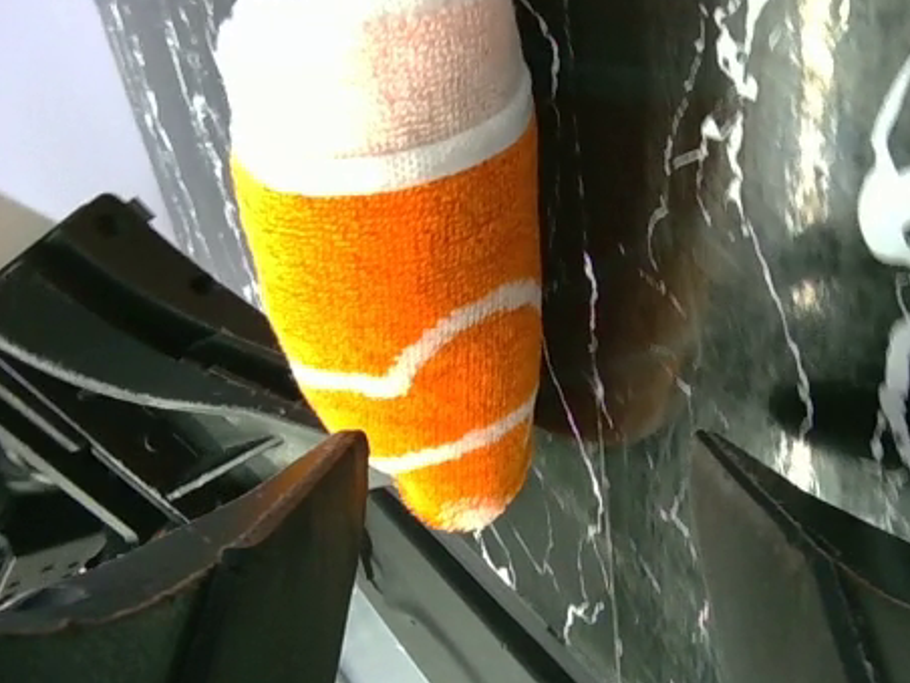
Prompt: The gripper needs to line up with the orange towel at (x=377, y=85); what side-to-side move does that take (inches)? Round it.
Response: 1 in left

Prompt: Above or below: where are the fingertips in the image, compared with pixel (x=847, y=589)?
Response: above

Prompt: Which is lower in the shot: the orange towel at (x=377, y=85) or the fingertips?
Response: the fingertips

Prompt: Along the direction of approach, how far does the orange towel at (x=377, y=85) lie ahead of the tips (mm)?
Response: 42 mm

